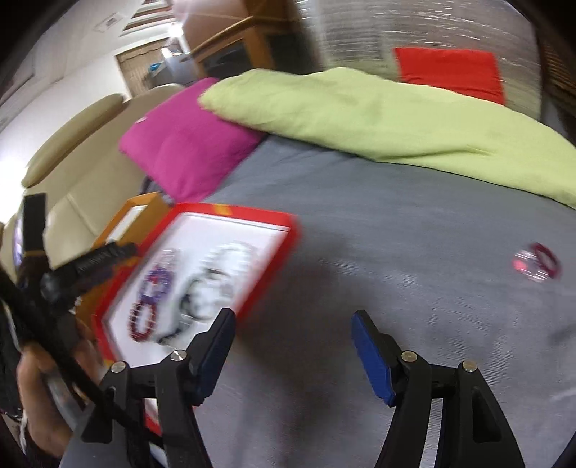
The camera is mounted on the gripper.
<question>Any tray in view?</question>
<answer>yes</answer>
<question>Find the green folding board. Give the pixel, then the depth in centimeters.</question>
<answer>I'd need a view that shows the green folding board, and this one doesn't.</answer>
